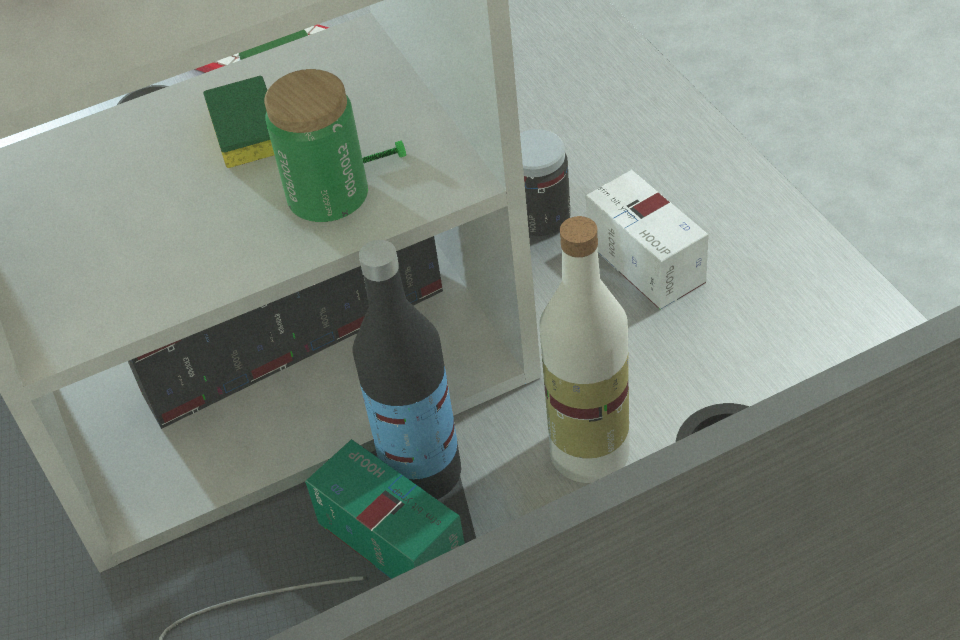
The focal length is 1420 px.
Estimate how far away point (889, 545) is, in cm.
99.5
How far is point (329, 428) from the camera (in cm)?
137.9
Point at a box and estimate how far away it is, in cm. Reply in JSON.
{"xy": [381, 512], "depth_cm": 124.5}
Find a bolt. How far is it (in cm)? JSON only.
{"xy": [387, 153], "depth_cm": 125.0}
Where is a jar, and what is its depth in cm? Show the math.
Position in the image: (316, 145)
Endpoints: (300, 70), (330, 220)
Size in pixels = sqrt((330 - 300)^2 + (220 - 70)^2) = 153 px
Physical size: about 12.8 cm
Depth = focal length * physical size / size in pixels = 1420 * 12.8 / 153 = 118.8 cm
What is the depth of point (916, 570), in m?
1.049
